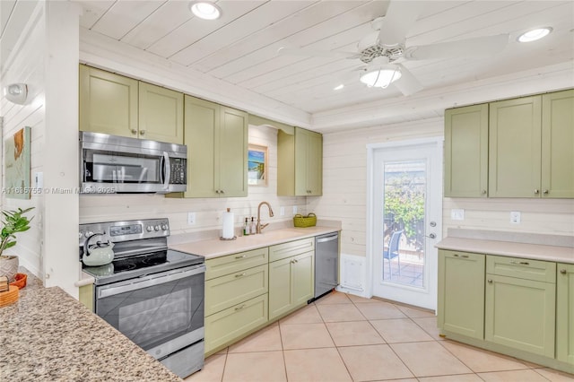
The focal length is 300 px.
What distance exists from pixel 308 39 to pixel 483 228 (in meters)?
2.67

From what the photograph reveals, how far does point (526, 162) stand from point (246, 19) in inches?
108

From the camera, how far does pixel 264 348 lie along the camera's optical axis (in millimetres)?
2746

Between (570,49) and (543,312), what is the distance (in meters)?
2.08

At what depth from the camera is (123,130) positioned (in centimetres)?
224

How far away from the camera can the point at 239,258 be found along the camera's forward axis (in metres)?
2.75

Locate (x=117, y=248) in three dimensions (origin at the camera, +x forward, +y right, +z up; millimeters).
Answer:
(2439, -1368, -468)

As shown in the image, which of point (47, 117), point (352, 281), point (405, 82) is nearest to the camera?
point (47, 117)

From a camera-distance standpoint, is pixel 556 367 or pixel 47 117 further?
pixel 556 367

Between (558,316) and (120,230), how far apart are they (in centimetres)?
360

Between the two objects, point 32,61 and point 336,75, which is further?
point 336,75

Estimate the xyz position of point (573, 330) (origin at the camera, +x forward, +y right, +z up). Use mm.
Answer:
(2367, 2249, -1095)

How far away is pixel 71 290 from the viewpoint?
1759mm

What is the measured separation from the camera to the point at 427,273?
3.64 meters

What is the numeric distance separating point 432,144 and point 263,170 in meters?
2.10

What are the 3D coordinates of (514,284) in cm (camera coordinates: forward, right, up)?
(259, 195, -80)

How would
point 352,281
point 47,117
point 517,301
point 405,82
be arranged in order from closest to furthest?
point 47,117 → point 405,82 → point 517,301 → point 352,281

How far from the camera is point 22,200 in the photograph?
2.18 meters

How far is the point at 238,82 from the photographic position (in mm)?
2988

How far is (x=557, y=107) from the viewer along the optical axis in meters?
2.63

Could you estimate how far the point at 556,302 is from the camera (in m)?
2.43

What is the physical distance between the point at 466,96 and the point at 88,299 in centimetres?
359

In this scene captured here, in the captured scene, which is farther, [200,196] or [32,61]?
[200,196]
